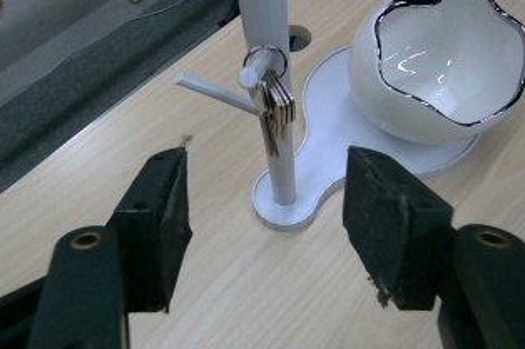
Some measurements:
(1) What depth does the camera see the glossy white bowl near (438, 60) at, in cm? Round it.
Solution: 34 centimeters.
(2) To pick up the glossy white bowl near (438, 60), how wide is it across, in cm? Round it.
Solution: 12 centimeters.
